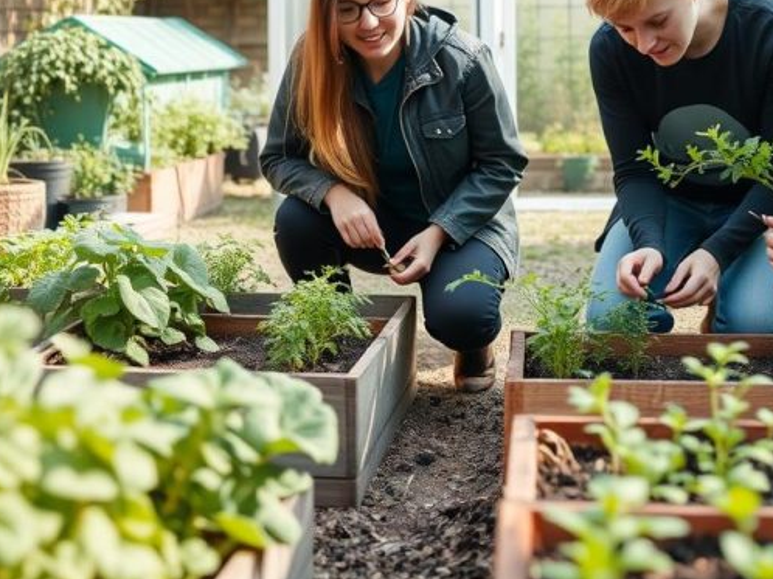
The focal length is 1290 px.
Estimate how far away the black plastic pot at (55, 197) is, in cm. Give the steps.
Opposite edges: (52, 157), (53, 228)
True size: about 30.7 cm
Size in pixels = sqrt((53 - 52)^2 + (228 - 157)^2) = 71 px
Distance from the camera = focal length * true size / size in pixels = 1290 * 30.7 / 71 = 557.8 cm
